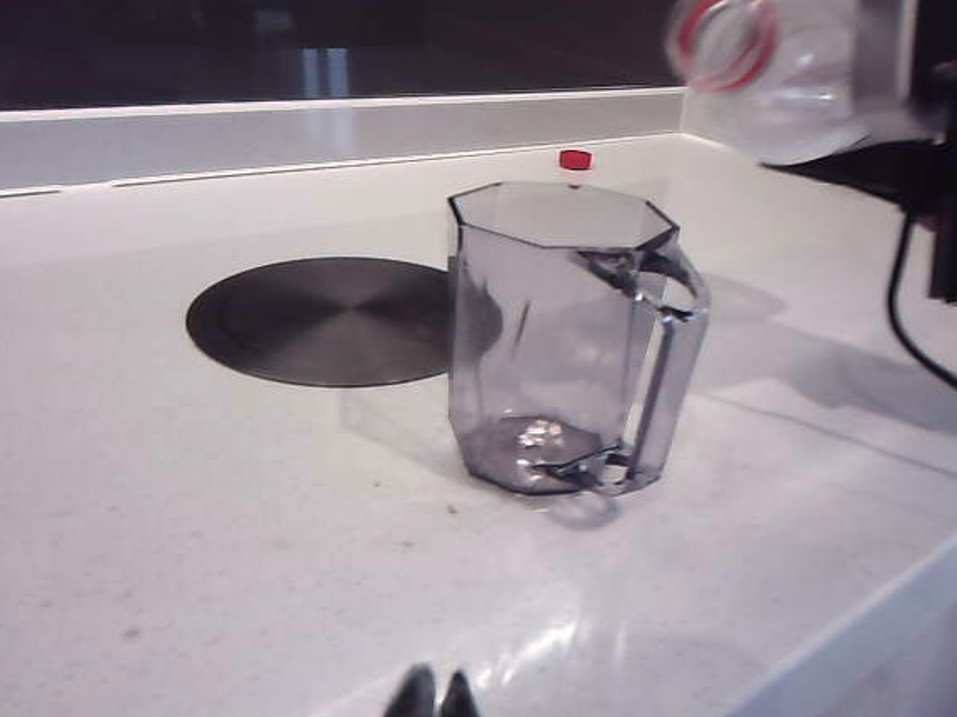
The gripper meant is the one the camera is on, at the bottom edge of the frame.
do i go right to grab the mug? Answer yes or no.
Yes

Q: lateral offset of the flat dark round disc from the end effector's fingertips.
Left 96 millimetres

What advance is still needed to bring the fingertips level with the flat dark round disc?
About 313 millimetres

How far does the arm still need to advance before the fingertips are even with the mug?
About 165 millimetres

